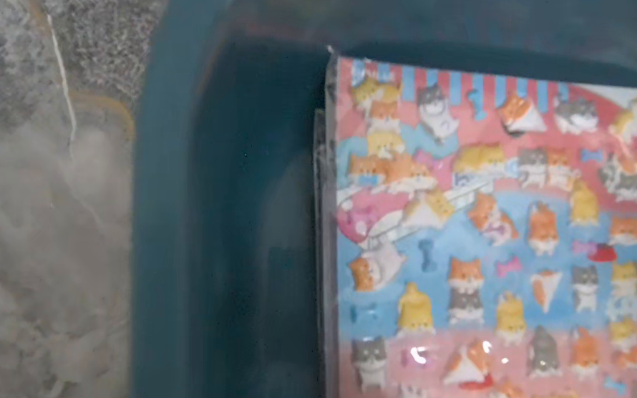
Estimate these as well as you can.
> Is point [52, 5] less than 0.1 m out from the lens?
Options: No | Yes
No
> Taking depth into account, what's the distance between point [35, 259] and point [305, 206]?
Options: 0.064 m | 0.037 m
0.064 m
> Please tell me the depth of point [542, 112] as seen from the camera.
Options: 0.244 m | 0.121 m
0.121 m
